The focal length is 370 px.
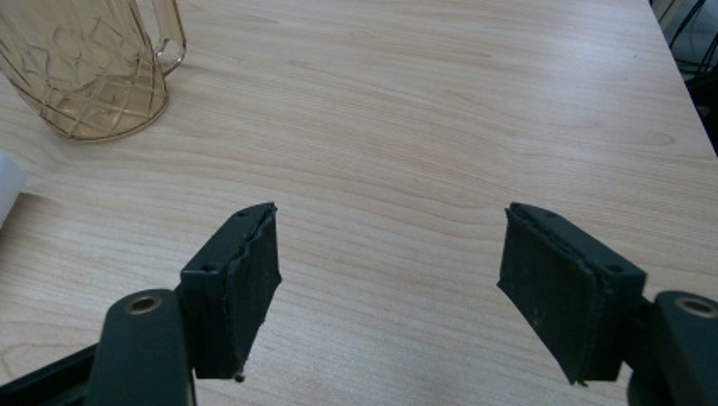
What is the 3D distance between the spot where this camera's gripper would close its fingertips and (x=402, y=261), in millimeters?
59

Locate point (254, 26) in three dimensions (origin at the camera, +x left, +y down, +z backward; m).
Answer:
(0.085, -0.145, -0.302)

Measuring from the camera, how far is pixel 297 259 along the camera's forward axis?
16.6 cm

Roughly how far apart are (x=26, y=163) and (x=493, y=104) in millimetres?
277

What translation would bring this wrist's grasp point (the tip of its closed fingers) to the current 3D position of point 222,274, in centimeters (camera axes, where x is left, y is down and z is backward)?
(3.3, 0.6, 4.6)

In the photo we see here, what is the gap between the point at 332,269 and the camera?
163mm

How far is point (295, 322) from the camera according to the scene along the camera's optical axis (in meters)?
0.148

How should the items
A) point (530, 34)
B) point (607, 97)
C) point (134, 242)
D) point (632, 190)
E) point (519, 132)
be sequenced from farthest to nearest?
1. point (530, 34)
2. point (607, 97)
3. point (519, 132)
4. point (632, 190)
5. point (134, 242)

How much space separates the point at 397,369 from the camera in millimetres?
137

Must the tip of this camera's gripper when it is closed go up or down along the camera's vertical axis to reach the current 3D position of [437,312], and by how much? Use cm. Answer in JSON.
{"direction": "down", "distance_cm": 3.9}

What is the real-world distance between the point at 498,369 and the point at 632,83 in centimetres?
23.8

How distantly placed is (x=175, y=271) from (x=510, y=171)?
0.579 feet

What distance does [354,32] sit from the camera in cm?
29.7

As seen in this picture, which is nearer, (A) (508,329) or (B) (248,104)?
(A) (508,329)

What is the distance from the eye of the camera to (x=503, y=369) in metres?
0.138

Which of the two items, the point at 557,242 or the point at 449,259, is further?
the point at 449,259

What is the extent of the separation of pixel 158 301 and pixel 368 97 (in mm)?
202

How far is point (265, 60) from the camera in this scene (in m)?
0.270

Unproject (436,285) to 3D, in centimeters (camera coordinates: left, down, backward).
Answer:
(-3.4, 3.6, -15.9)

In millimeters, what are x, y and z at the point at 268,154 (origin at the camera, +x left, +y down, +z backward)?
(51, -27, -208)

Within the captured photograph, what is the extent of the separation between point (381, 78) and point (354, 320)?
6.83 inches

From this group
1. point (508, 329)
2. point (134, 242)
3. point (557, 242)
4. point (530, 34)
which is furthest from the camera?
point (530, 34)

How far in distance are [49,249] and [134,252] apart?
0.129 ft

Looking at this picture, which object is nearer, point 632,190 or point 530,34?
point 632,190

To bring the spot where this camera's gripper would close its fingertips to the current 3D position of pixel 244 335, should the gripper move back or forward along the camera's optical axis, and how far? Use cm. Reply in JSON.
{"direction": "back", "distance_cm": 3.8}

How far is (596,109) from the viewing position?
0.788ft

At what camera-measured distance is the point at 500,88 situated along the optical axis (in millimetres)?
252
